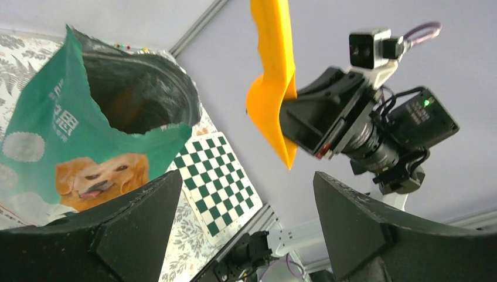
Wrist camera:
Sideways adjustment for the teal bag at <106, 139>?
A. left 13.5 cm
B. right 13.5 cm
A
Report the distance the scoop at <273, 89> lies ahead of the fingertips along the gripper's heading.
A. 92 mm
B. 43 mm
A
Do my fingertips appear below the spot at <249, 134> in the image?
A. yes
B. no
A
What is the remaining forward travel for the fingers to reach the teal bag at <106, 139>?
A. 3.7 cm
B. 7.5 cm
B
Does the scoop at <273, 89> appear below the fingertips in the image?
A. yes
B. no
B
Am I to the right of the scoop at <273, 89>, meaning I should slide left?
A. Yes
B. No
B
